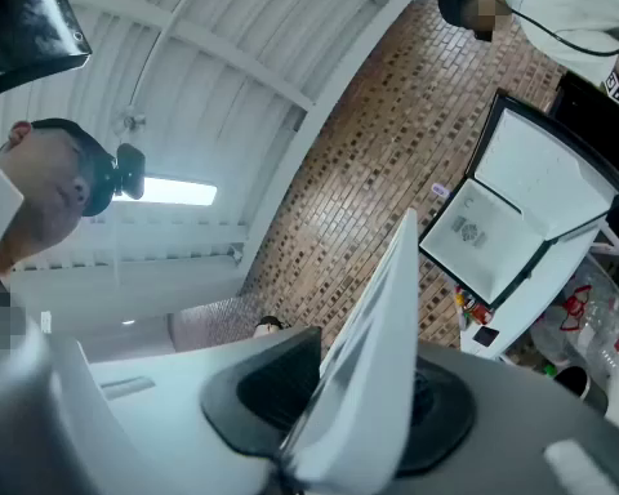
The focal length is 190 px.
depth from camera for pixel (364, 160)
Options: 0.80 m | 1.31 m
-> 1.31 m
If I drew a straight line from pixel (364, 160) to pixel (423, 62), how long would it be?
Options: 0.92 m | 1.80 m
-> 0.92 m
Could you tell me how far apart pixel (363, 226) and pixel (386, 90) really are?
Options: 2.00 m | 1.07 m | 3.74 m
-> 1.07 m
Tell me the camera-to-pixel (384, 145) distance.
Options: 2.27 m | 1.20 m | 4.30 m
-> 1.20 m
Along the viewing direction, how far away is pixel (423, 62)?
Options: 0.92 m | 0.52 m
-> 0.92 m
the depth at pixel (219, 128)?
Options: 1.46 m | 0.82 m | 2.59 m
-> 1.46 m
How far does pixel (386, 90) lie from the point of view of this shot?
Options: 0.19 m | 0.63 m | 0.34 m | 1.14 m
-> 1.14 m
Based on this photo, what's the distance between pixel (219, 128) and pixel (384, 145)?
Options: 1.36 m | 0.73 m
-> 1.36 m
